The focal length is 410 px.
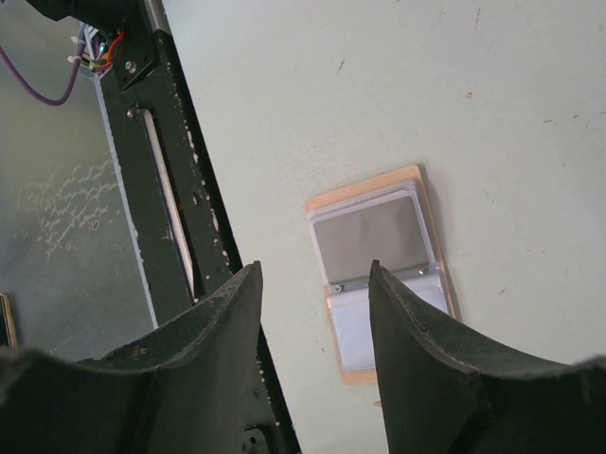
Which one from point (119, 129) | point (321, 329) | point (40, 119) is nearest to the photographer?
point (321, 329)

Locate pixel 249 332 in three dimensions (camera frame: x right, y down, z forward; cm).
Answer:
(-1.5, 3.0, 11.8)

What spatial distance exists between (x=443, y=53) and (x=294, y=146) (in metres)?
0.148

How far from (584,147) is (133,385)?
0.300m

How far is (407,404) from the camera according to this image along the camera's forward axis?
0.280 feet

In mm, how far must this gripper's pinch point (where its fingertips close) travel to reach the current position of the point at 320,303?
211

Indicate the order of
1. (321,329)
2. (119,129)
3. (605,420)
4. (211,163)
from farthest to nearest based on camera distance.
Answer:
(119,129) > (211,163) > (321,329) > (605,420)

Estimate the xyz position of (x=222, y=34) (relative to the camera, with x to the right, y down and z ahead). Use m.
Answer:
(-0.085, -0.204, 0.434)

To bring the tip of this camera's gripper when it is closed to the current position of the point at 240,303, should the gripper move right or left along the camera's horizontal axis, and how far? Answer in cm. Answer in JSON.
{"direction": "left", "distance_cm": 2.0}

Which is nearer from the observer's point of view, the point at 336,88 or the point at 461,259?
the point at 461,259

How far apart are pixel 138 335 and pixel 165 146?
218 mm

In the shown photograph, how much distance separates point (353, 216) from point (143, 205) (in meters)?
0.274

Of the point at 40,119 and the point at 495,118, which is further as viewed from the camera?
the point at 40,119

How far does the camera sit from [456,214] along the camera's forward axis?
297 millimetres

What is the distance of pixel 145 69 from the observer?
1.594 ft

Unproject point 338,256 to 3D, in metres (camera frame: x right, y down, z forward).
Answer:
(0.029, 0.024, 0.331)

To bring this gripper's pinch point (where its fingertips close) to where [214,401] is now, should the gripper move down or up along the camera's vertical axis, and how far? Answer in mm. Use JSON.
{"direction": "down", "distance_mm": 17}

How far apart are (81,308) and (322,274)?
36.3 cm

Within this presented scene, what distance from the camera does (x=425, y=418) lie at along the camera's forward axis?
72 mm

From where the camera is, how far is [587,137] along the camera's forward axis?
0.256m

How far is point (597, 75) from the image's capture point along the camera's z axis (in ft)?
0.836

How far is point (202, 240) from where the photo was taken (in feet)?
1.411

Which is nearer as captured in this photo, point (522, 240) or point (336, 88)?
point (522, 240)

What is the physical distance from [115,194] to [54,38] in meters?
0.296

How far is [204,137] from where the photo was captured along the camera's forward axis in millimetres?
440

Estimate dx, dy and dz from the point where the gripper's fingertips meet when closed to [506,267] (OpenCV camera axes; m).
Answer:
(0.137, 0.011, 0.128)

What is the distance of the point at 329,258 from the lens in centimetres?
33.6
